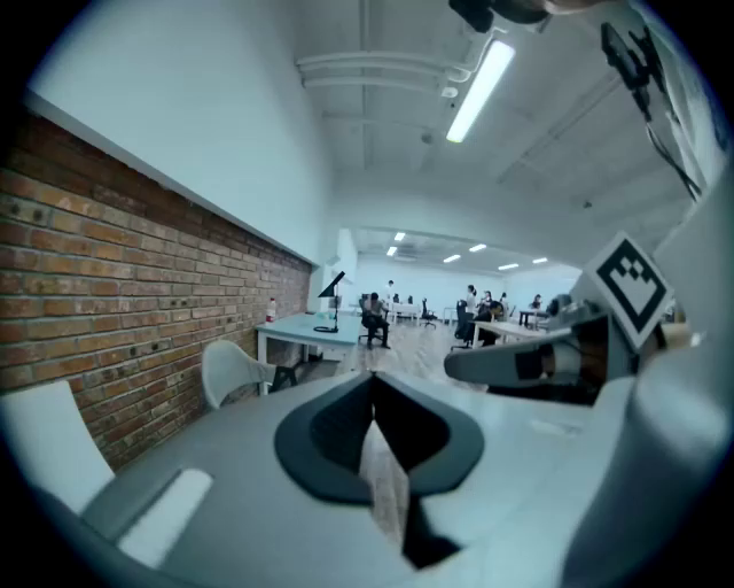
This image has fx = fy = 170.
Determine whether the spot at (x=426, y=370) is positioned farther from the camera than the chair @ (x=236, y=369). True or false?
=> True.
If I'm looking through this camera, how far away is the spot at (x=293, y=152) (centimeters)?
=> The camera is 112.8cm from the spot at (x=293, y=152).
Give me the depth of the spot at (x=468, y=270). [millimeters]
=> The depth is 4884mm.
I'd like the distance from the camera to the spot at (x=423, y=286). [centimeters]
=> I'd say 487.7cm.
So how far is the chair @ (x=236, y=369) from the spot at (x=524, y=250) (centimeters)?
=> Roughly 422.4cm.
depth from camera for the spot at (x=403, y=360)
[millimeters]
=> Roughly 2892mm from the viewpoint.
